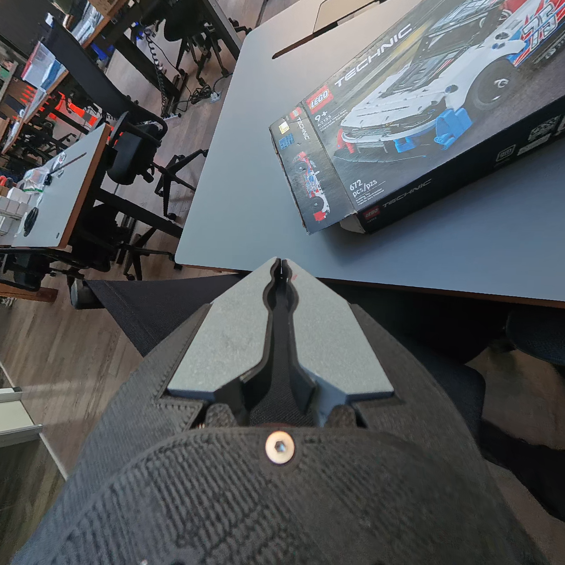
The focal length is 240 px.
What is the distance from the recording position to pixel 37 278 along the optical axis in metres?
2.29

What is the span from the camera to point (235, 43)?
5.998 ft

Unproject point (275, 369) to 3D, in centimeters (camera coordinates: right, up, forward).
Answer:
(-0.9, -11.4, 31.1)

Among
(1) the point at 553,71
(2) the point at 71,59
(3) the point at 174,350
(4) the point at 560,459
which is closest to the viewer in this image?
(3) the point at 174,350

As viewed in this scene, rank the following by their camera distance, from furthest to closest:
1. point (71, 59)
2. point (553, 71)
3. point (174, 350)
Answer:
1. point (71, 59)
2. point (553, 71)
3. point (174, 350)

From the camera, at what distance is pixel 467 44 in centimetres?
29.0

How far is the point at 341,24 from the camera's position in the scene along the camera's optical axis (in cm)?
52.2

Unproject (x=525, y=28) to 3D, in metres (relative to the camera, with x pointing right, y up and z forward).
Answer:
(0.267, 0.279, 0.260)

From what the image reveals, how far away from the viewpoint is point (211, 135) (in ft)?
7.12

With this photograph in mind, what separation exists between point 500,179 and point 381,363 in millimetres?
360

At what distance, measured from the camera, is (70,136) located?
176.35 inches

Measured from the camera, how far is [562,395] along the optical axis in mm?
729

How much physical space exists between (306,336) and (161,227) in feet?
6.18

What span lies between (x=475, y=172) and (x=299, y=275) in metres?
0.32

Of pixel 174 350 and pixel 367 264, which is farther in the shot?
pixel 367 264

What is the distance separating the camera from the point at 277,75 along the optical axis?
600mm

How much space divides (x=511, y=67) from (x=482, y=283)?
0.773 ft

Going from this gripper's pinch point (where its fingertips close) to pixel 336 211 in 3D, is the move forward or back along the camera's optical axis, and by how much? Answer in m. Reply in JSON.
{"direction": "forward", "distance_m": 0.168}

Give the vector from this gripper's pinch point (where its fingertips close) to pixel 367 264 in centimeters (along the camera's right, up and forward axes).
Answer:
(12.6, 1.2, 20.1)

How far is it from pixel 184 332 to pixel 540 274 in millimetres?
353

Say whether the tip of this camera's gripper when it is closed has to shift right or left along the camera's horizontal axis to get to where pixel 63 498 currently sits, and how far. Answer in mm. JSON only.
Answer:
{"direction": "left", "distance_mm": 42}

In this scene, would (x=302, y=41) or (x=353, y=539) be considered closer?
(x=353, y=539)

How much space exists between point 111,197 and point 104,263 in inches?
18.55

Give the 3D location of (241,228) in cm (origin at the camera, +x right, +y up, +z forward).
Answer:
(-9.0, 11.7, 51.7)

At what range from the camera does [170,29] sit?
6.816 feet

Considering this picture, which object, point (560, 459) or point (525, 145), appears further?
point (560, 459)

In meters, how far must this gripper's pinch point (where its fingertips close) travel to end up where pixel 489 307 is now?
0.38
